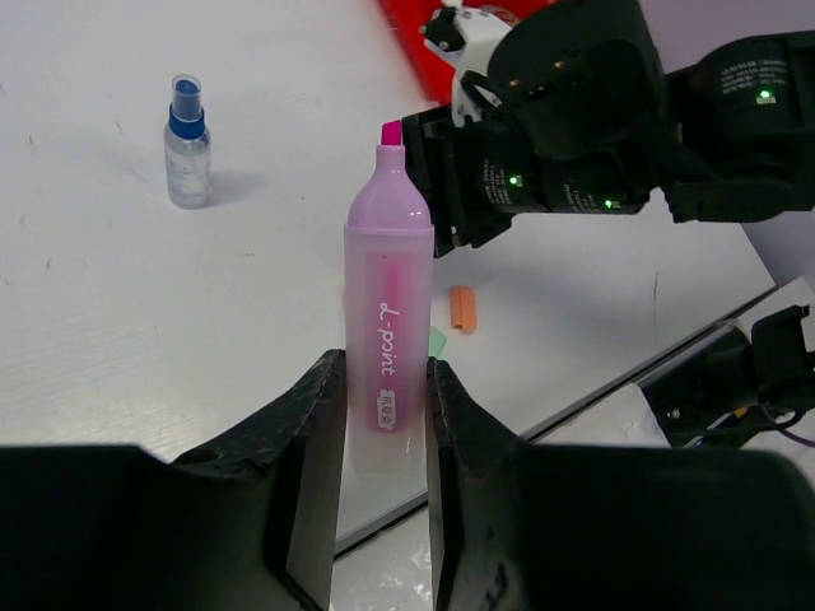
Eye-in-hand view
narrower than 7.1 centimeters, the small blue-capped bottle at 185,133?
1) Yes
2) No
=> 1
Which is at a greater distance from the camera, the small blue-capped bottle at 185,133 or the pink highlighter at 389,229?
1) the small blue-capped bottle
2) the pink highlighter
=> 1
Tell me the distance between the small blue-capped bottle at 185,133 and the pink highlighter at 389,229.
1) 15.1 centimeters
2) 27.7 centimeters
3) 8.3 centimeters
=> 2
